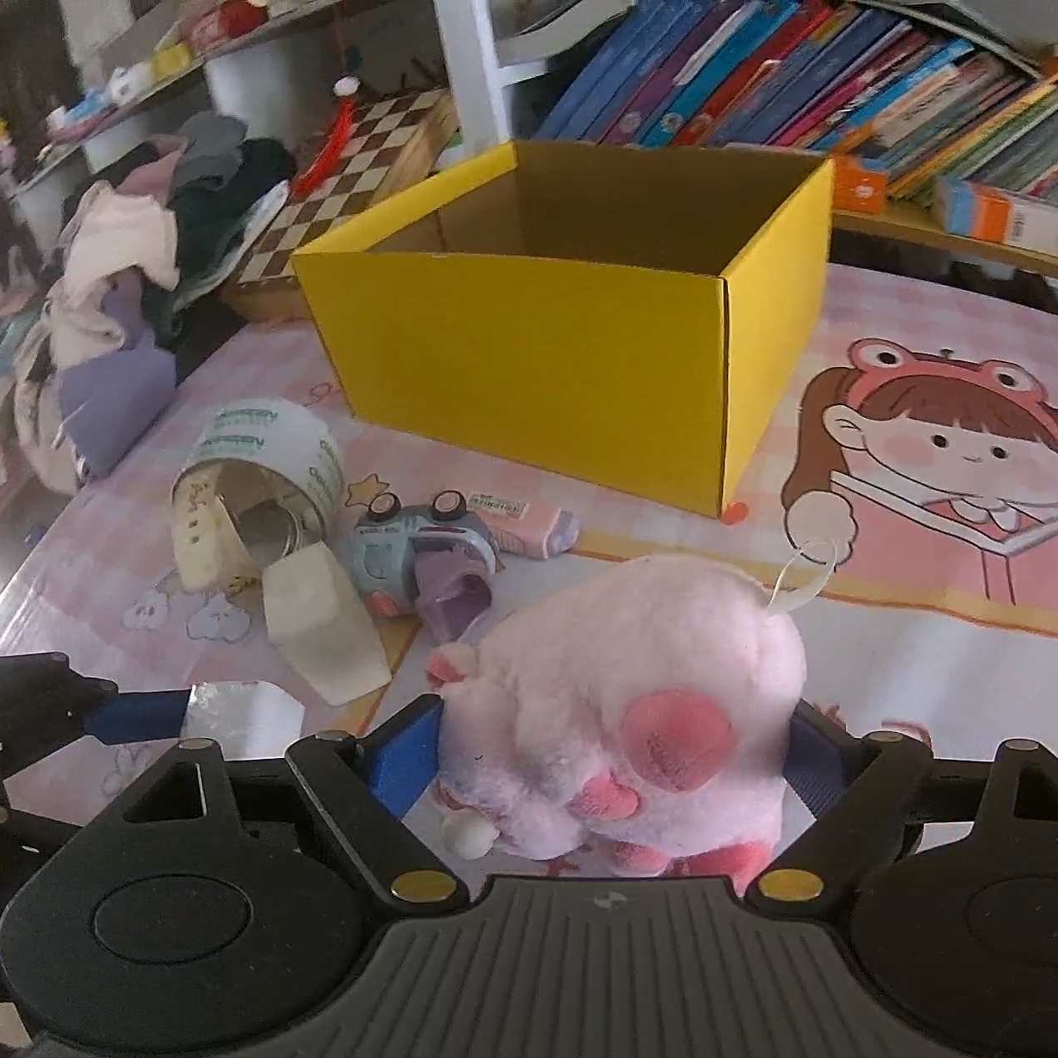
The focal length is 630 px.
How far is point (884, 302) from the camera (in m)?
0.401
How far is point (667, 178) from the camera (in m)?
0.350
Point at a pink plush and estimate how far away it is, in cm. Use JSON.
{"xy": [624, 714], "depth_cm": 10.8}
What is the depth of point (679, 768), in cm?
10.0
